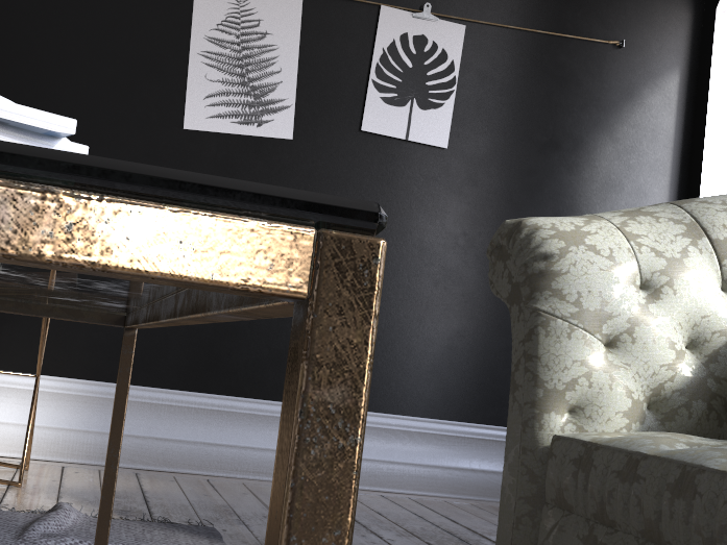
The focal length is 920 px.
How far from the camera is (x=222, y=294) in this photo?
1.60 feet

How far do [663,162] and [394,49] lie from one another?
1.41 meters

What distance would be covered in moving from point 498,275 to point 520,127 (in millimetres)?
2008

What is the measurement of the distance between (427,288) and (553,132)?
37.3 inches

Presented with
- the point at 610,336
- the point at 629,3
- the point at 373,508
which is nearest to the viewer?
the point at 610,336

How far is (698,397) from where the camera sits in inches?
87.1

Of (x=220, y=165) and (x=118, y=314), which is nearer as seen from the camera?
(x=118, y=314)

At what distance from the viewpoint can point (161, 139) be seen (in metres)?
3.78

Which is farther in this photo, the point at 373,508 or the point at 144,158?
the point at 144,158

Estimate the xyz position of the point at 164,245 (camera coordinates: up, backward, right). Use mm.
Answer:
(8, -281, -61)

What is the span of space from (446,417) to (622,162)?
1459 millimetres

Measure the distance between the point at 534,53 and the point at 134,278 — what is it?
4.23 m

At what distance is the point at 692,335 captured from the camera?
2259mm

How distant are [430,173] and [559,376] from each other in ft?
6.88

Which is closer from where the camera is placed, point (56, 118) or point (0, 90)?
point (56, 118)

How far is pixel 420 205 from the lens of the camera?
4095 mm

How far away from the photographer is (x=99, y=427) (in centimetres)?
362

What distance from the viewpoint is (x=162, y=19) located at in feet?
12.5

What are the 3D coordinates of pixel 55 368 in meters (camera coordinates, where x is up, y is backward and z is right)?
(-0.38, -3.60, -1.22)

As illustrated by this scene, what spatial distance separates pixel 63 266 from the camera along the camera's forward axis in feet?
0.90

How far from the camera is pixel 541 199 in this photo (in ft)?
14.0

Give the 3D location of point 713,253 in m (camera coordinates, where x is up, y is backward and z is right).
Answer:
(0.05, -2.33, 0.86)

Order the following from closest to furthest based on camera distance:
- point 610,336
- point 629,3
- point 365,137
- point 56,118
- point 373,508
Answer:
1. point 56,118
2. point 610,336
3. point 373,508
4. point 365,137
5. point 629,3
